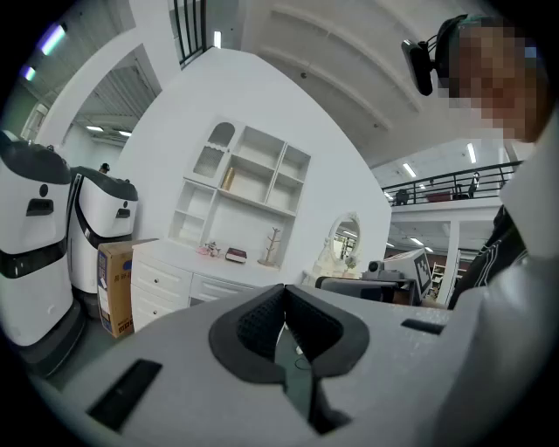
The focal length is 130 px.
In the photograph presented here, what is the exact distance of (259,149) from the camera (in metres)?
1.286

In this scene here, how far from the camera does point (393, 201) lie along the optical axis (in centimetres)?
411.9

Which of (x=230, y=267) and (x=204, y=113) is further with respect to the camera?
(x=204, y=113)

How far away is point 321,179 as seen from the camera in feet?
5.015

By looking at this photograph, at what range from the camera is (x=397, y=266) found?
0.171 meters

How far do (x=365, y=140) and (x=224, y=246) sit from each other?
5499mm

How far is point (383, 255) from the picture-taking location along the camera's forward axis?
1.975 meters

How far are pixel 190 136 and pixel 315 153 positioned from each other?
4.712 ft

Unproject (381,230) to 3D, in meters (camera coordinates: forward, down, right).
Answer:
(1.930, 0.142, 1.702)

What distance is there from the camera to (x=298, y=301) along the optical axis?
8.6cm

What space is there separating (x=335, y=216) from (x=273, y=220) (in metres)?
0.813

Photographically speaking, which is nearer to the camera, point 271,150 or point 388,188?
point 271,150

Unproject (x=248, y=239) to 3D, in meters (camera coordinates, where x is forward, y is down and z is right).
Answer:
(1.263, 0.167, -0.320)

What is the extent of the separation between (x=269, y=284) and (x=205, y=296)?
378 mm

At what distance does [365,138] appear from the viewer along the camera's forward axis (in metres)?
3.793

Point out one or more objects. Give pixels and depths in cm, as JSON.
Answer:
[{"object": "desk", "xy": [174, 280], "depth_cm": 56.2}]

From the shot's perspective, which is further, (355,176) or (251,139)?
(355,176)

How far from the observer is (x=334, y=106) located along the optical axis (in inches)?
123.94
